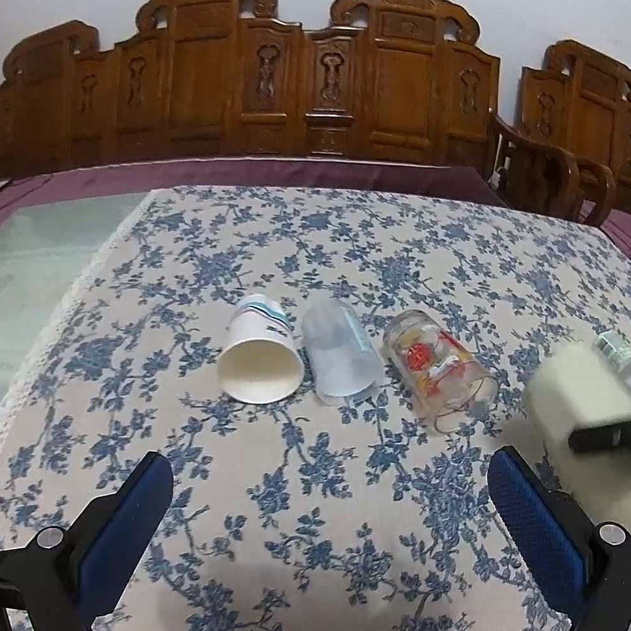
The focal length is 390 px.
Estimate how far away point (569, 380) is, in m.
0.237
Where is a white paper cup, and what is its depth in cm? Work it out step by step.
Pixel: (259, 361)
Edge pixels: (217, 362), (292, 339)
Apparent span = √((292 − 217)² + (362 − 339)²) = 78 px
Actual span ≈ 6.3 cm
Distance = focal length × actual span ÷ apparent span = 390 × 6.3 ÷ 78 = 31.5 cm
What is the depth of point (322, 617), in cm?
20.8
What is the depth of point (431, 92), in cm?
113.4
